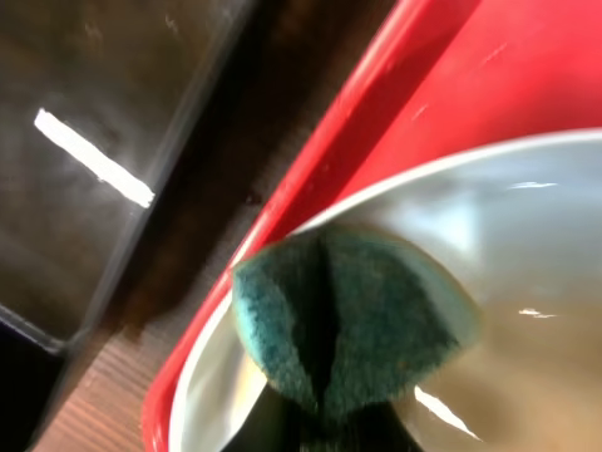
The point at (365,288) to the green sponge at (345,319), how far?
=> 0.3 in
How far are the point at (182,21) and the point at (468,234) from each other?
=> 3.5 in
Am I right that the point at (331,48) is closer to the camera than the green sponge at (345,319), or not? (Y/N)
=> N
